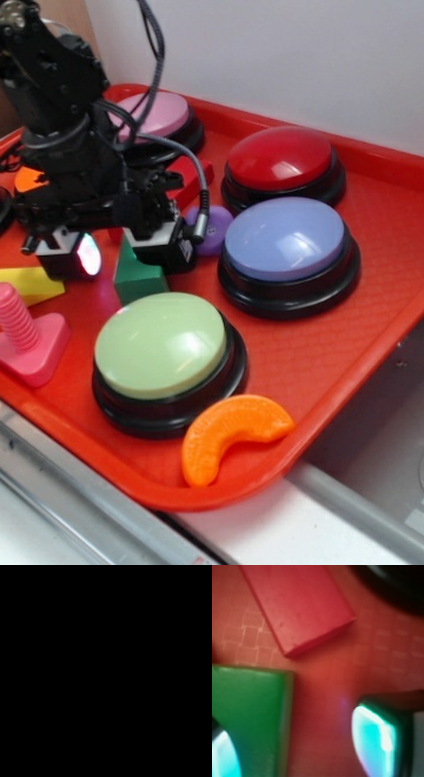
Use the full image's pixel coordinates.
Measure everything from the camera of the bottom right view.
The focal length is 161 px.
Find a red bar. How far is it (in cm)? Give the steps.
Position in the image: (292, 592)
Opposite edges: (257, 602), (326, 569)
Apparent size = √((326 - 257)² + (602 - 569)²) = 76 px
Real size ≈ 2.7 cm
Distance from the camera = focal length × real size / apparent size = 161 × 2.7 / 76 = 5.7 cm
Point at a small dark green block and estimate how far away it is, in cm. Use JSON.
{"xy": [248, 703], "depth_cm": 4.1}
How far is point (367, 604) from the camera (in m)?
0.07
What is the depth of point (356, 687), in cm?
6.6
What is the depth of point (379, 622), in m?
0.07
